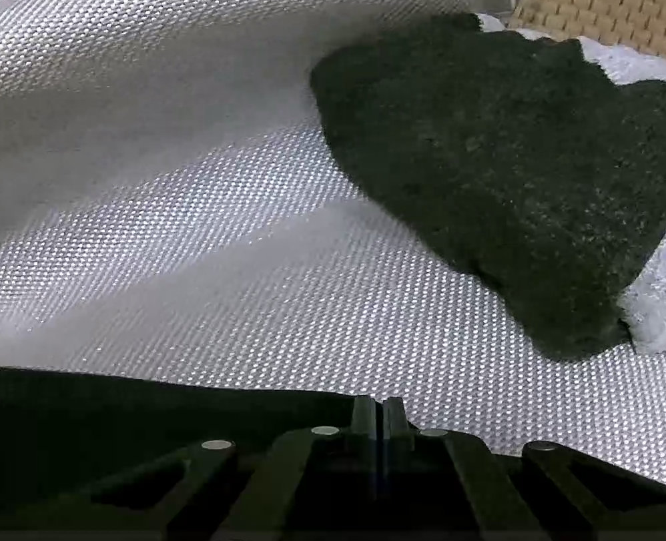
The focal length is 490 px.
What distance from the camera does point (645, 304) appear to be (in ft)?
0.552

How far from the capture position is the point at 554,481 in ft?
0.222

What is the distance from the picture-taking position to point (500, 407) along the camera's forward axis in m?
0.172

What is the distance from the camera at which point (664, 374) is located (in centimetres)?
17.3

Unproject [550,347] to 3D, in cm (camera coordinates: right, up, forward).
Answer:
(8.9, -3.2, 18.7)

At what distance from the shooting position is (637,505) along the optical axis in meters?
0.058

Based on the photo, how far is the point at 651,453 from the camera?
0.148m

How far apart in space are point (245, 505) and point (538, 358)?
0.156 m

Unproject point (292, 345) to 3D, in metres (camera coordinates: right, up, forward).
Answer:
(-0.017, -0.031, 0.201)

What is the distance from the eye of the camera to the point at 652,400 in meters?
0.165

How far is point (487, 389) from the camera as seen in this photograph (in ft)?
0.586

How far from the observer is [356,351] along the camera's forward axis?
0.646ft

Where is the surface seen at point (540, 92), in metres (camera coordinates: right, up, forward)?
(0.087, 0.077, 0.188)
